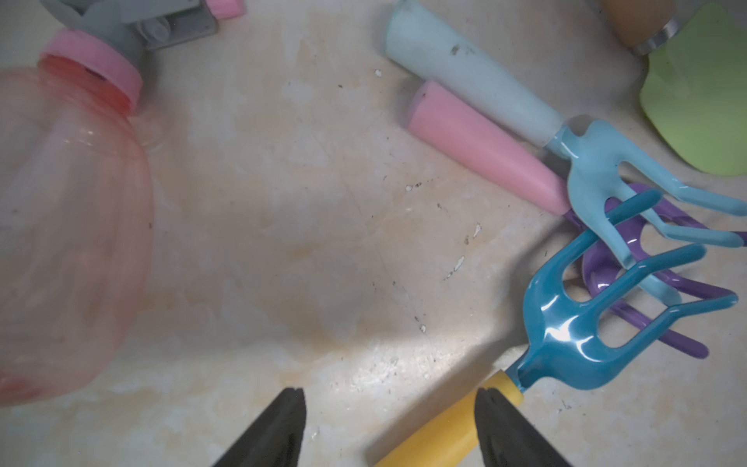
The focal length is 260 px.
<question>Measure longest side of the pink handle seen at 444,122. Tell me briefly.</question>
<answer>10 centimetres or so.</answer>
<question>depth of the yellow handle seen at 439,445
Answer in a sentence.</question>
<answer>The yellow handle seen at 439,445 sits about 15 centimetres away.</answer>
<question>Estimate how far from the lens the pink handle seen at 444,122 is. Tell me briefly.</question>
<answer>Close to 13 centimetres.</answer>
